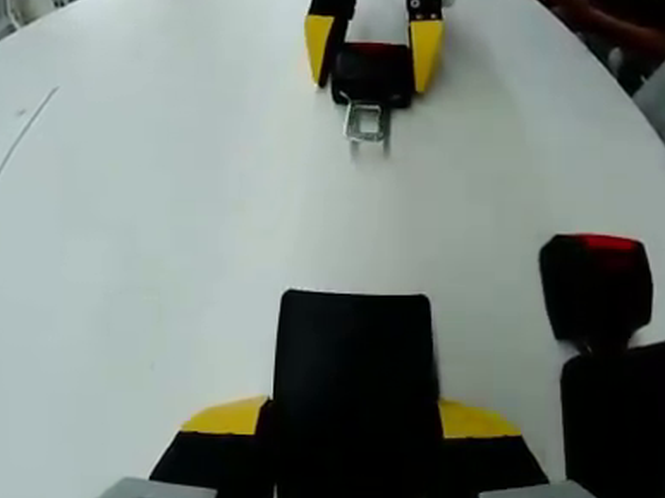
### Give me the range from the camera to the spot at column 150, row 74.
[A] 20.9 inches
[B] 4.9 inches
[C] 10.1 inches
C

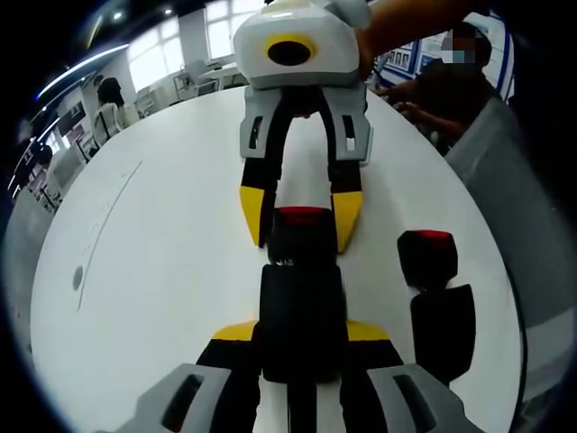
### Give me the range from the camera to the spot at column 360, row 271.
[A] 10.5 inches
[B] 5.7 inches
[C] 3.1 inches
B

